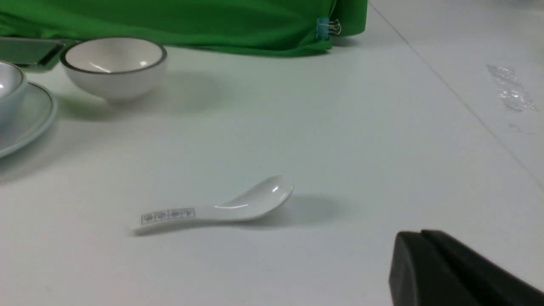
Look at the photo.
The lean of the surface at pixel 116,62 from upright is 42°.
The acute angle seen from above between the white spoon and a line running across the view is 14°.
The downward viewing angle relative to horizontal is 35°.
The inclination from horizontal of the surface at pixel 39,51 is 1°.
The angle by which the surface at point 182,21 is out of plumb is 0°.
